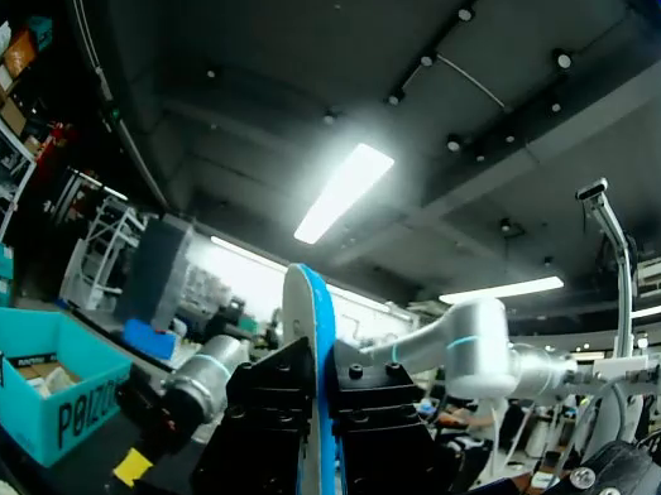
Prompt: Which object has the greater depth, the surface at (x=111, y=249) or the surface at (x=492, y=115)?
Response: The surface at (x=111, y=249).

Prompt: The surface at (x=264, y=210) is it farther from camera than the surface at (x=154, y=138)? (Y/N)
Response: Y.

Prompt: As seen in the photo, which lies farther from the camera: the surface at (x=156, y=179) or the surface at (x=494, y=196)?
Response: The surface at (x=156, y=179).

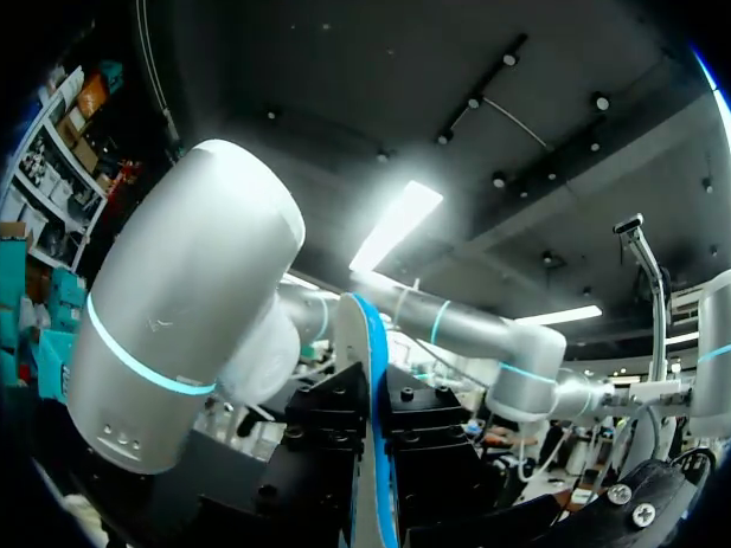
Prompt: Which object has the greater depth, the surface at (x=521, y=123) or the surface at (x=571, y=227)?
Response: The surface at (x=571, y=227).

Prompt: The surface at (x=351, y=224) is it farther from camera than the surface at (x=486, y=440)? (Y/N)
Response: Y.

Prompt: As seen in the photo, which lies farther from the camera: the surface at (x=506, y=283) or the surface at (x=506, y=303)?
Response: The surface at (x=506, y=303).

